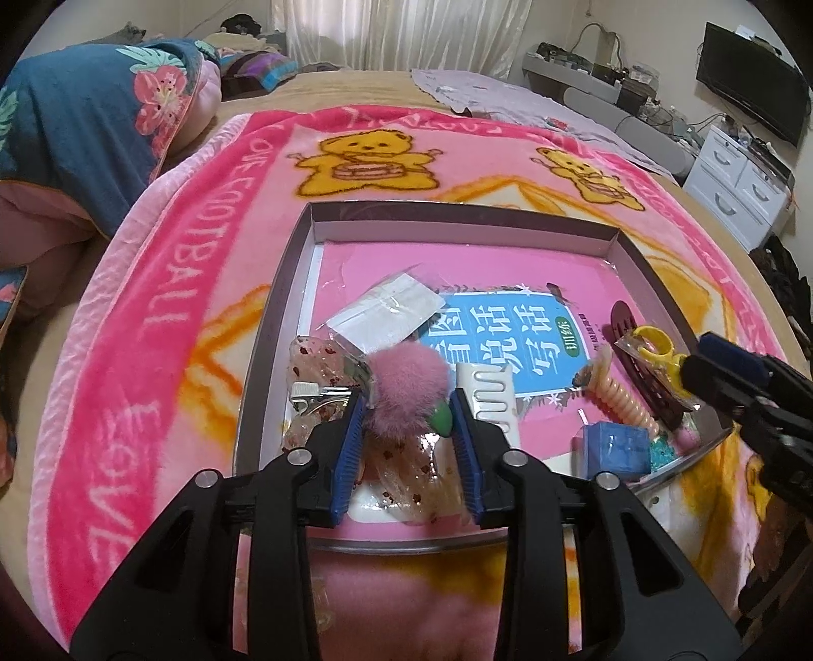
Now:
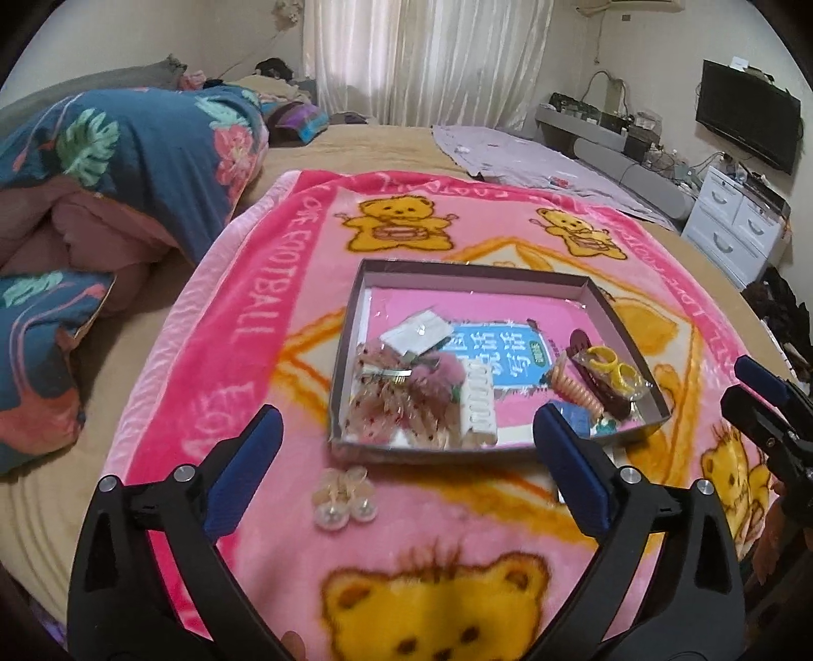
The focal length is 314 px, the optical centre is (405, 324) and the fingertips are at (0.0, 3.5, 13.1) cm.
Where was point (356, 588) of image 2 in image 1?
out of view
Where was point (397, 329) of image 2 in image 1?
[356, 307]
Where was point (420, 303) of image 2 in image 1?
[393, 263]
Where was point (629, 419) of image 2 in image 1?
[682, 428]
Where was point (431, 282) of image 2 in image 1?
[409, 232]
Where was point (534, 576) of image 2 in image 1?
out of view
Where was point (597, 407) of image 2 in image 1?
[649, 421]
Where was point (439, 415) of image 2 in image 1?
[425, 459]
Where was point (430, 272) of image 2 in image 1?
[407, 217]
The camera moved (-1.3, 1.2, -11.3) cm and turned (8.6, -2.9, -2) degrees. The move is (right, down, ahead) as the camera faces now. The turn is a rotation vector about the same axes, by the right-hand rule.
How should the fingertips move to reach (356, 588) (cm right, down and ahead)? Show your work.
In image 1: out of view, so can't triangulate
Depth: about 14.3 cm
Right of the camera: about -3.0 cm
Down from the camera: about 16.6 cm
Offset = (right, down, depth) - fingertips = (-3.0, 16.6, 14.3) - (0.0, 3.5, 13.1) = (-3.0, 13.1, 1.2) cm
Would closing now pinch that exact spot? no
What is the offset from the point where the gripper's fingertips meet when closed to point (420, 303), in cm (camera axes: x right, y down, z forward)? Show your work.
In image 1: (393, 263)
Lens distortion: small
Corrected for the turn = (393, 263) rotated by (-8.6, 2.9, 2) degrees = (410, 311)
Parallax in x = 410 - 420 = -10 px
Pixels from centre = 410 - 405 = 5 px
Depth = (focal length * move right - pixels from centre * move ahead) / parallax = (314 * (-1.3) - 5 * (-11.3)) / (-10) = (-408.2 - (-56.5)) / (-10) = -351.7 / (-10) = 35.2 cm
Right of the camera = (x - centre x) * depth / focal length = (420 - 405) * 35.2 / 314 = 1.7 cm
Down from the camera = (y - centre y) * depth / focal length = (303 - 324) * 35.2 / 314 = -2.4 cm
Offset = (right, down, depth) - fingertips = (1.7, -2.4, 35.2) - (0.0, 3.5, 13.1) = (1.7, -5.9, 22.1) cm
Would closing now pinch that exact spot? no
